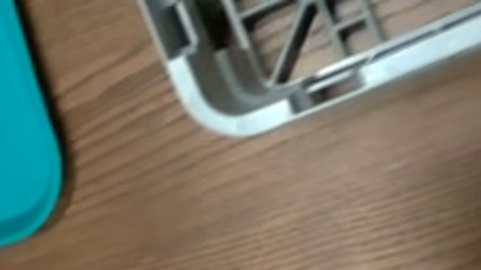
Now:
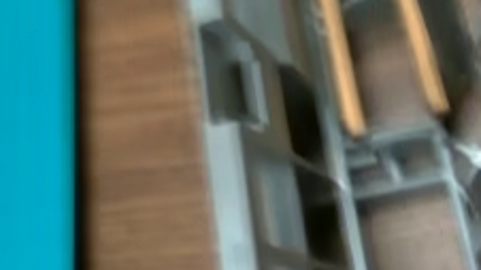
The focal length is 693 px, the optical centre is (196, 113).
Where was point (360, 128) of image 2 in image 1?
out of view
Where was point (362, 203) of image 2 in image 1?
out of view
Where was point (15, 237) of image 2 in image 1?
out of view
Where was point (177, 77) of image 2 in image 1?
out of view
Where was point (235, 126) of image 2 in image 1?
out of view
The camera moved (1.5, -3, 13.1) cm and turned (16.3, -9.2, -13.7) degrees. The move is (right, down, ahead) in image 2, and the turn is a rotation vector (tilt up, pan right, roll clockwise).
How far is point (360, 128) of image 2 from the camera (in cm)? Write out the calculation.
Same point in image 1: out of view, so can't triangulate
Estimated depth ≈ 23.8 cm
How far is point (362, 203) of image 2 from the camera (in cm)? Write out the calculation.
Same point in image 1: out of view, so can't triangulate
Estimated depth ≈ 24.1 cm
